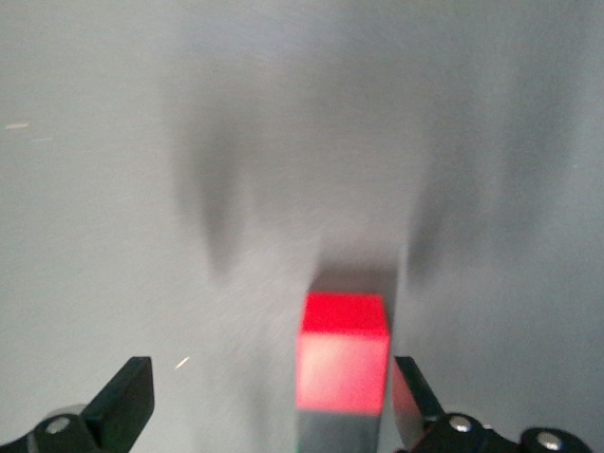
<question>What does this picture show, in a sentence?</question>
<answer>It shows a robot gripper's black fingers on either side of a red block on a grey surface.</answer>
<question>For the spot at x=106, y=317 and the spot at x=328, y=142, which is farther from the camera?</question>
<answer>the spot at x=106, y=317</answer>
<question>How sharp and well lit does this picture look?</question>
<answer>The picture is somewhat soft and grainy, with soft-edged shadows across the grey surface.</answer>
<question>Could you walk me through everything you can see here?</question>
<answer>A bright red block sits on a plain grey surface, near the bottom of the view and between two black gripper fingers with metal screws. Soft dark shadows stretch across the surface, and a few small pale flecks are scattered on it.</answer>
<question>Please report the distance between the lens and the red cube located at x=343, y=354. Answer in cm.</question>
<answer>about 15.5 centimetres</answer>
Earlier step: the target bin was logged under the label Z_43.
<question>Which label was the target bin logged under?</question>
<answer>The target bin was logged under the label Z_43.</answer>
